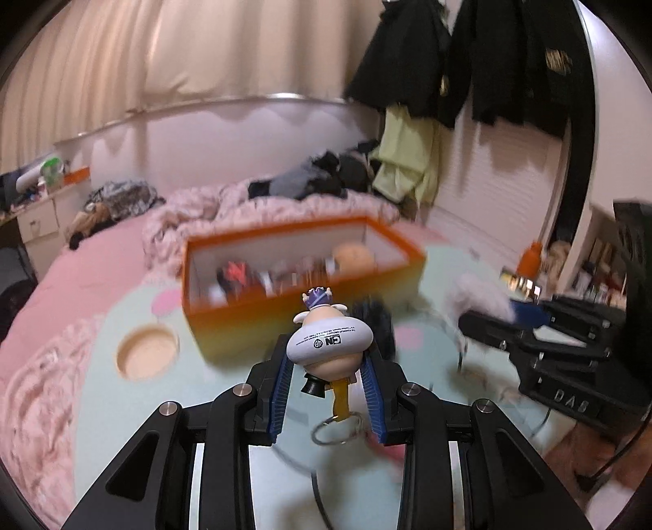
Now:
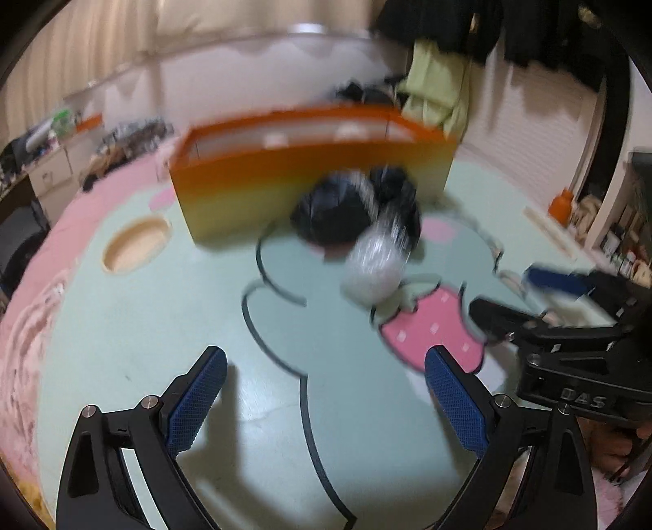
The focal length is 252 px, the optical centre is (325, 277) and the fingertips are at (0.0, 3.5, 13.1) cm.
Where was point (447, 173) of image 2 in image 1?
[420, 281]
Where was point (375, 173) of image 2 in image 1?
[357, 311]
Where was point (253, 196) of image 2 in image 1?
[258, 328]
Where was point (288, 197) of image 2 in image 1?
[287, 326]
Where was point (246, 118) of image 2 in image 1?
[236, 231]
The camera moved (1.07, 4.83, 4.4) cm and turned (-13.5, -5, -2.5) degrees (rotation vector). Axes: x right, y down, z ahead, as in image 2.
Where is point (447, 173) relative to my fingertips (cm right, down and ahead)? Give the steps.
In image 1: (420, 281)
Lens distortion: too large to triangulate
Depth by eye ~ 20.8 cm
Right of the camera ~ 11.7 cm
Down from the camera ~ -10.1 cm
Offset = (right, down, depth) - fingertips = (11.7, -10.1, 20.8) - (0.0, 3.5, 13.1) = (11.7, -13.6, 7.7) cm
Between the fingers? no
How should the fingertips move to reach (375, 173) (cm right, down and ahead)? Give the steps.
In image 1: (357, 311)
Lens distortion: too large to triangulate
Depth by eye ~ 15.2 cm
Right of the camera ~ 3.2 cm
Down from the camera ~ -6.7 cm
Offset = (right, down, depth) - fingertips = (3.2, -6.7, 15.2) - (0.0, 3.5, 13.1) = (3.2, -10.2, 2.1) cm
Between the fingers? no
